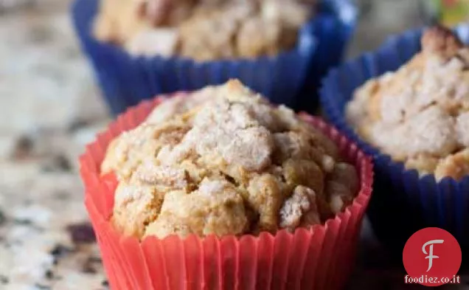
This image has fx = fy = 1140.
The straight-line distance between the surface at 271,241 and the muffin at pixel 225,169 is 0.9 inches.
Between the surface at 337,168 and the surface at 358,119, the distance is 1.5 inches.
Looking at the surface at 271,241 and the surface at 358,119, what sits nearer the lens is the surface at 271,241.
